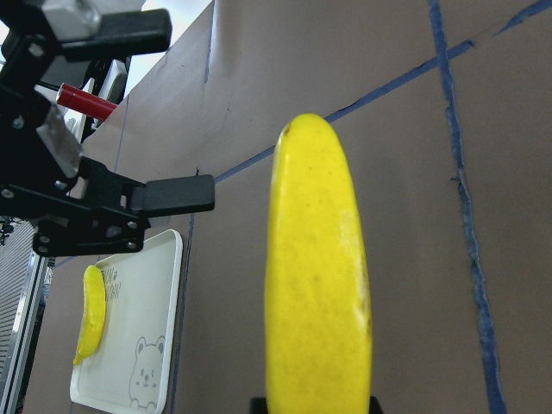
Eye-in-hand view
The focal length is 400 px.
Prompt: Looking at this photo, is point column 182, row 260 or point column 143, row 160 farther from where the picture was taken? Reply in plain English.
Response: Point column 143, row 160 is more distant.

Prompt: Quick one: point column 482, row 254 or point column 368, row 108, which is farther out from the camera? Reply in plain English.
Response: The more distant is point column 368, row 108.

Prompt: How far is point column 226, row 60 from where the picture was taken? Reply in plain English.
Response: It's 0.650 m away.

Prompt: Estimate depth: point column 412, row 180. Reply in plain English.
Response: Close to 0.326 m.

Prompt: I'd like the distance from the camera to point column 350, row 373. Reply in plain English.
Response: 0.107 m.

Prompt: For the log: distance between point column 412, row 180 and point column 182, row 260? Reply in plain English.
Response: It comes to 0.376 m.

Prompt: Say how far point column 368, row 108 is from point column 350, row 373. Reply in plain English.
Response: ~0.317 m

